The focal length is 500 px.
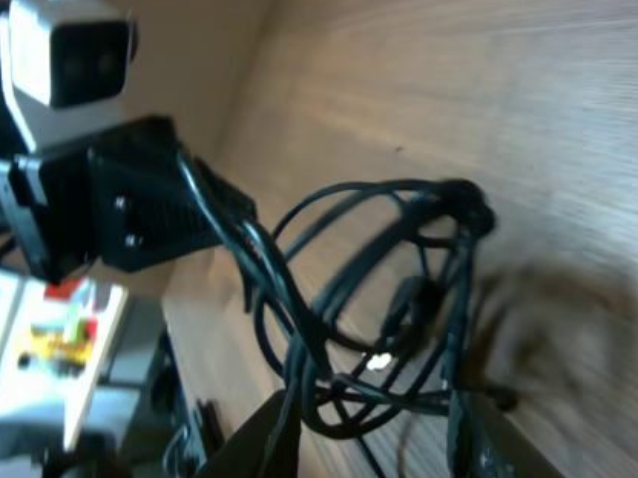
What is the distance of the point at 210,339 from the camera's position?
678mm

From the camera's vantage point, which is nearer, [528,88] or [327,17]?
[528,88]

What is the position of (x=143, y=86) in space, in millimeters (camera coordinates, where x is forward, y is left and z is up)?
(835, 278, 246)

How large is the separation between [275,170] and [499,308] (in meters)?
0.409

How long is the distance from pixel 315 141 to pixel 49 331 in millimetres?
2076

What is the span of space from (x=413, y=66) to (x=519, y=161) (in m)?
0.168

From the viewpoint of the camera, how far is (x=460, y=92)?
0.345m

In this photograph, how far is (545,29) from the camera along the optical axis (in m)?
0.287

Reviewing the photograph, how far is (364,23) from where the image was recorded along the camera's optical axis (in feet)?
1.682

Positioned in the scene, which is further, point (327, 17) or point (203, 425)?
point (327, 17)

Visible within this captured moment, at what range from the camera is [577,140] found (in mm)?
248

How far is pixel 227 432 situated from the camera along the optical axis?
1.804 feet

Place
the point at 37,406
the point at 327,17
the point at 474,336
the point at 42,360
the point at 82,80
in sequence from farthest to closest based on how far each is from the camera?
the point at 37,406
the point at 42,360
the point at 327,17
the point at 474,336
the point at 82,80

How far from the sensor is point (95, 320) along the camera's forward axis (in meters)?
2.219

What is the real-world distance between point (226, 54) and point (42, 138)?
660mm

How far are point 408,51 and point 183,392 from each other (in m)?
0.548

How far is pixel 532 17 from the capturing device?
0.982 ft

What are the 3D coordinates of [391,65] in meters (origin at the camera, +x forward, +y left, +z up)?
(0.441, -0.067, 0.157)

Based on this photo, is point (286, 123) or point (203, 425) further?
point (286, 123)

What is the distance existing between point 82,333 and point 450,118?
7.287 ft

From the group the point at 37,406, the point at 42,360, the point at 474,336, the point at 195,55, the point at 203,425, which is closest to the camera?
the point at 474,336

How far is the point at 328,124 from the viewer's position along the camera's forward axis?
0.524 meters

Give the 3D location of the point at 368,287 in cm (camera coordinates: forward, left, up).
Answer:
(38.5, -4.0, -3.7)
